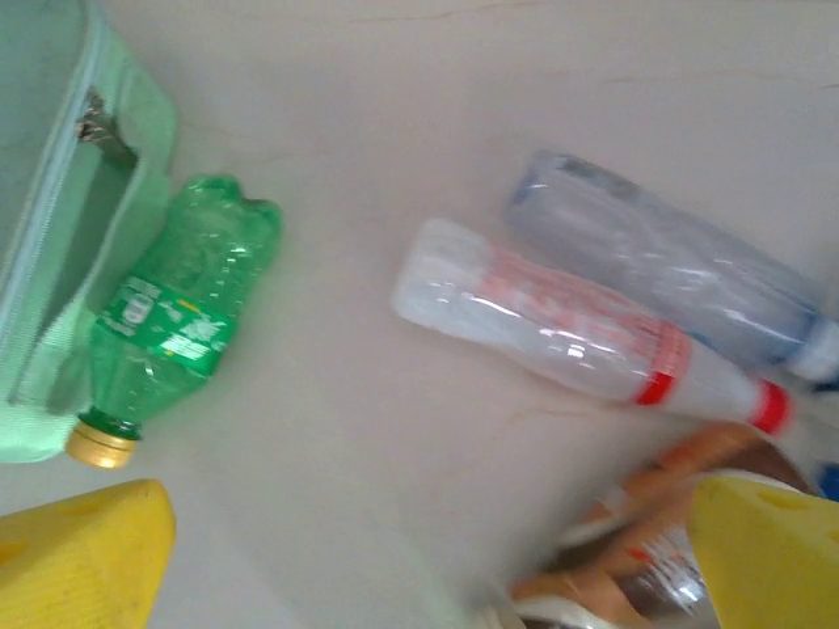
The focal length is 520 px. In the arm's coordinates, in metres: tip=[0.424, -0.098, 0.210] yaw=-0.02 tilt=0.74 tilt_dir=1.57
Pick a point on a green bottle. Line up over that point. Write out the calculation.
Green bottle: at (177, 308)
Going straight down, the gripper lands at: (435, 481)
Gap right in the image ≈ -0.124 m
Gap up in the image ≈ 0.082 m
Image right, in the arm's axes = (cos(yaw), sin(yaw)) = (cos(-0.02), sin(-0.02)) = (1.000, -0.020)
Image up, in the arm's axes = (-sin(yaw), cos(yaw)) = (0.020, 1.000)
Move = gap right × image right + gap up × image up = -0.124 × (1.000, -0.020) + 0.082 × (0.020, 1.000) = (-0.122, 0.084) m
New position = tip + move = (0.424, -0.098) + (-0.122, 0.084) = (0.302, -0.014) m
Length of the move = √((-0.122)² + 0.084²) = 0.148 m
Lined up before the move (within 0.02 m)? 0.148 ≥ 0.02, so no
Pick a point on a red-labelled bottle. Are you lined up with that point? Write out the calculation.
Red-labelled bottle: at (577, 334)
Going straight down, the gripper lands at: (435, 481)
Gap right in the image ≈ 0.068 m
Gap up in the image ≈ 0.065 m
Image right, in the arm's axes = (cos(yaw), sin(yaw)) = (cos(-0.02), sin(-0.02)) = (1.000, -0.020)
Image up, in the arm's axes = (-sin(yaw), cos(yaw)) = (0.020, 1.000)
Move = gap right × image right + gap up × image up = 0.068 × (1.000, -0.020) + 0.065 × (0.020, 1.000) = (0.069, 0.064) m
New position = tip + move = (0.424, -0.098) + (0.069, 0.064) = (0.493, -0.034) m
Length of the move = √(0.069² + 0.064²) = 0.094 m
Lined up (within 0.02 m)? 0.094 ≥ 0.02, so no
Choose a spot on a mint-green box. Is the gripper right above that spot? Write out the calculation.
Mint-green box: at (53, 262)
Going straight down, the gripper lands at: (435, 481)
Gap right in the image ≈ -0.179 m
Gap up in the image ≈ 0.100 m
Image right, in the arm's axes = (cos(yaw), sin(yaw)) = (cos(-0.02), sin(-0.02)) = (1.000, -0.020)
Image up, in the arm's axes = (-sin(yaw), cos(yaw)) = (0.020, 1.000)
Move = gap right × image right + gap up × image up = -0.179 × (1.000, -0.020) + 0.100 × (0.020, 1.000) = (-0.177, 0.104) m
New position = tip + move = (0.424, -0.098) + (-0.177, 0.104) = (0.247, 0.006) m
Length of the move = √((-0.177)² + 0.104²) = 0.205 m
Lined up (within 0.02 m)? 0.205 ≥ 0.02, so no
